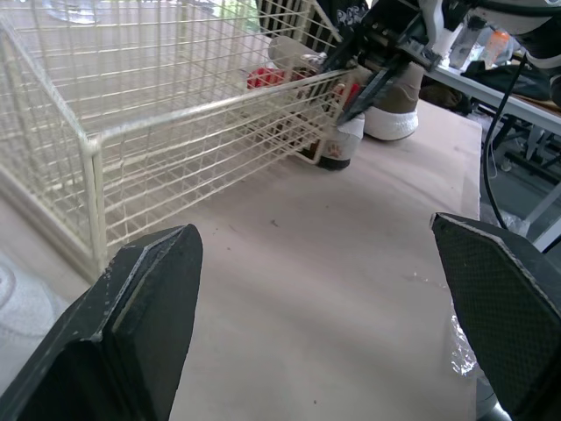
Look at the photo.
From where this photo was taken, how far away is the spot at (317, 172) in inches?
Approximately 14.7 inches.
From where this photo was taken, how far away is the spot at (326, 265) in inches?
Approximately 10.5 inches.
From where this photo was taken, how far away is the spot at (358, 315) in inches?
Approximately 9.2 inches.
From where this photo was taken, how far away is the spot at (10, 316) in inches?
Approximately 5.9 inches.
From where this photo was taken, how far away is the spot at (5, 175) in inches?
Approximately 9.1 inches.
